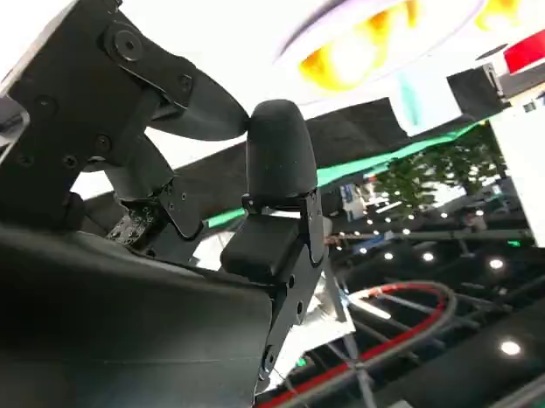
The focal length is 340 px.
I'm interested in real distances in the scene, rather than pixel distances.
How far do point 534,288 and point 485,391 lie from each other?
1.499 metres

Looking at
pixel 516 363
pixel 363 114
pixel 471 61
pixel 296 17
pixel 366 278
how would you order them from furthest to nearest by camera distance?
pixel 366 278
pixel 516 363
pixel 363 114
pixel 471 61
pixel 296 17

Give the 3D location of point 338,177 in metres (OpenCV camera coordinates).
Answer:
(0.219, -0.088, 1.150)

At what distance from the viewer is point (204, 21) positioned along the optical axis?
0.202 meters

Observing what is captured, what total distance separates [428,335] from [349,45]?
425.2 centimetres

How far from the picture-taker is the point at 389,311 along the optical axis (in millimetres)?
4987

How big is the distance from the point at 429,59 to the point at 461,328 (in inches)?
163.08

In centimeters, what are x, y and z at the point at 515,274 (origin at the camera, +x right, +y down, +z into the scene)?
(297.0, 86.8, 413.4)

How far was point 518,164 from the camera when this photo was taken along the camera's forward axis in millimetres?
2325

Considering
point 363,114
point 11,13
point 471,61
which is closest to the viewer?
point 11,13

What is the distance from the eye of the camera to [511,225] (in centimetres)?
444.0

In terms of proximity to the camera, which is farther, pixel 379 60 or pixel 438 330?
pixel 438 330

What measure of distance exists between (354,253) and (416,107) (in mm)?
5462

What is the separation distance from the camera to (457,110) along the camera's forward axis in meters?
0.480

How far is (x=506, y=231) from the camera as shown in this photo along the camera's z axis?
13.980ft

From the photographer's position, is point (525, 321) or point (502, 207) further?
point (502, 207)

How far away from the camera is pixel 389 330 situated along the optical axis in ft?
15.042

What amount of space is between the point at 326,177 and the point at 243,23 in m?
0.855

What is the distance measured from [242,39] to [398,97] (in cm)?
31.9

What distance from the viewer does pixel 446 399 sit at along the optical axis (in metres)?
2.948

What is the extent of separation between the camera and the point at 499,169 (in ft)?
14.063

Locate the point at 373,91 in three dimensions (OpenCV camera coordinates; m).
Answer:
(0.168, -0.189, 0.574)
